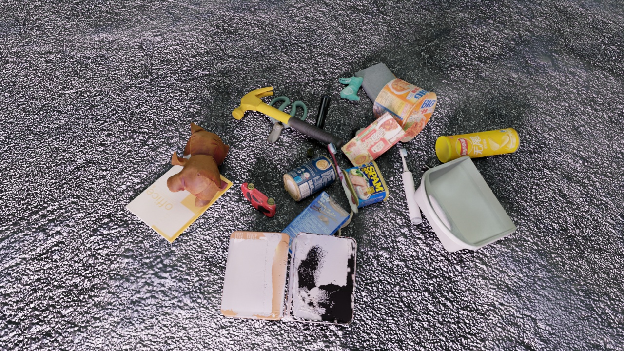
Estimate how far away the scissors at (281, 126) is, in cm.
121.1
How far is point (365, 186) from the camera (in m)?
1.062
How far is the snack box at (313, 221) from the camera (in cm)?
101.3
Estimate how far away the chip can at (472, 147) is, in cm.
119.8
